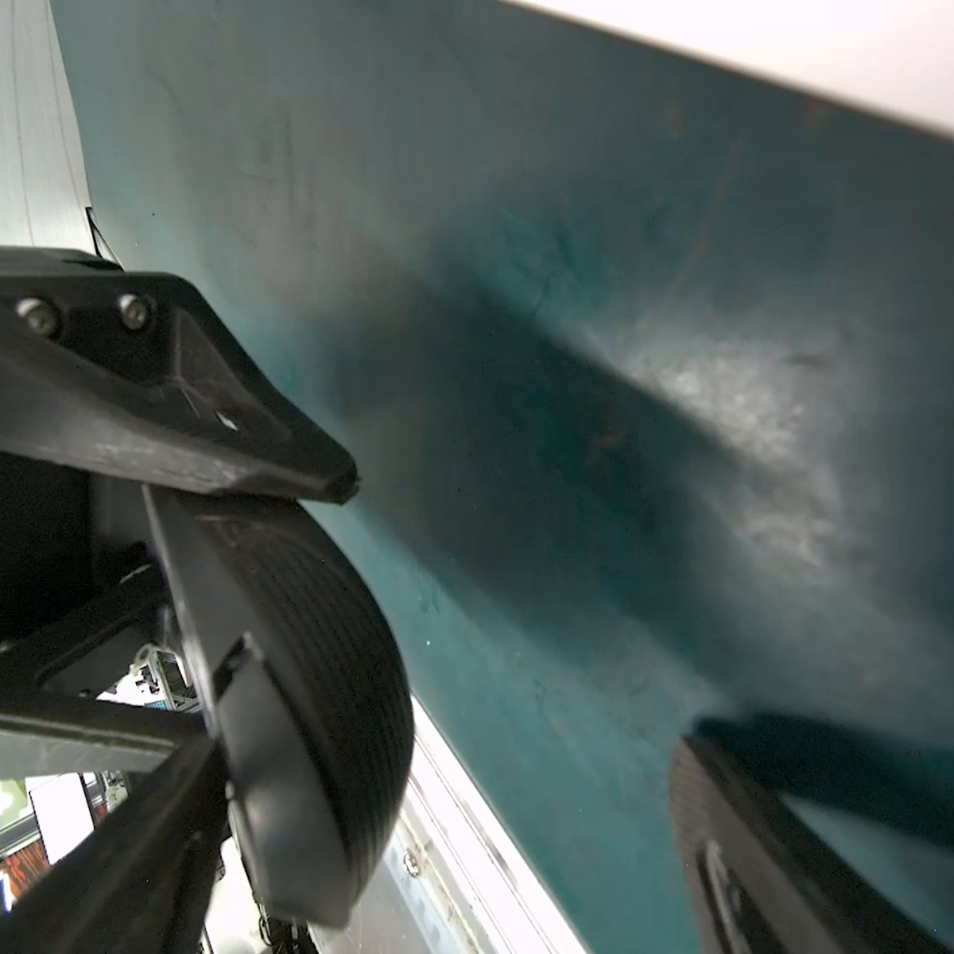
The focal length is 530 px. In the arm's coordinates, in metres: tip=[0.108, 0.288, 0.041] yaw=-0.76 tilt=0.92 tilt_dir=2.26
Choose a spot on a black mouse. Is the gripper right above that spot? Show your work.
Black mouse: at (313, 687)
Where the gripper would land: (440, 772)
Offset right in the picture ≈ -0.002 m
Offset up in the picture ≈ 0.028 m
Picture right, in the arm's axes = (cos(yaw), sin(yaw)) = (cos(-0.76), sin(-0.76)) = (0.725, -0.689)
Picture up, in the arm's axes = (-sin(yaw), cos(yaw)) = (0.689, 0.725)
Move = offset right × picture right + offset up × picture up = -0.002 × (0.725, -0.689) + 0.028 × (0.689, 0.725) = (0.018, 0.022) m
New position = tip + move = (0.108, 0.288) + (0.018, 0.022) = (0.126, 0.310) m
Length of the move = √(0.018² + 0.022²) = 0.028 m
Lined up (within 0.02 m)? 0.028 ≥ 0.02, so no
